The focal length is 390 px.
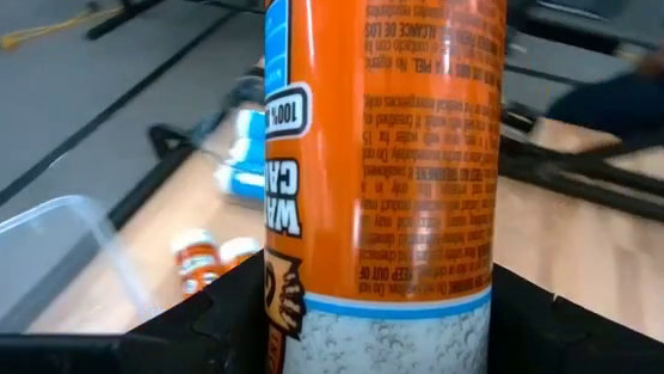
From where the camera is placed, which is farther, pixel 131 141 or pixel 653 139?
pixel 131 141

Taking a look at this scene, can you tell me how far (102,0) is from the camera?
3159 mm

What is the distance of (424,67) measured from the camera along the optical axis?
6.9cm

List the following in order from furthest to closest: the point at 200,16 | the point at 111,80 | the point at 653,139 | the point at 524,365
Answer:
the point at 200,16, the point at 111,80, the point at 653,139, the point at 524,365

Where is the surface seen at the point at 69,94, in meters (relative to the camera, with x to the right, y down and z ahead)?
(-1.579, -0.553, 2.276)

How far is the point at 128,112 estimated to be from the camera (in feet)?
7.22

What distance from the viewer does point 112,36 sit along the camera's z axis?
2.78 m

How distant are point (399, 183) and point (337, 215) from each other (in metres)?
0.01

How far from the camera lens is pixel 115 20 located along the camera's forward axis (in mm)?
2937

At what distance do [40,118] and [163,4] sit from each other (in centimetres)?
158.1

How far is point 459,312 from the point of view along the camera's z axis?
71 mm

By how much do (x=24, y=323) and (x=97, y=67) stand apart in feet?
8.35

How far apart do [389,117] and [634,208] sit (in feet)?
2.23

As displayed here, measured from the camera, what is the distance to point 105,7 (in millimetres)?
3079

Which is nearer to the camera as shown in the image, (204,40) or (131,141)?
(131,141)

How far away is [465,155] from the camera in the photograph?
7.2cm

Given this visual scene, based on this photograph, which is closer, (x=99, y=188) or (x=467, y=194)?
(x=467, y=194)

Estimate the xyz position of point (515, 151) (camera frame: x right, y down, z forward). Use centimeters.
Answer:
(30.1, -5.8, 64.5)

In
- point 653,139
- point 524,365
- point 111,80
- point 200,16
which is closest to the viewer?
point 524,365

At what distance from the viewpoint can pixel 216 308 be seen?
6.8 centimetres

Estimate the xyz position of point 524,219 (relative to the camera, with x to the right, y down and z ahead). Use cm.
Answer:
(28.2, 4.8, 57.1)

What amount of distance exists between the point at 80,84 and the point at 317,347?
283.8 centimetres

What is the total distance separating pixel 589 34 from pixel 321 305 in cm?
109.9
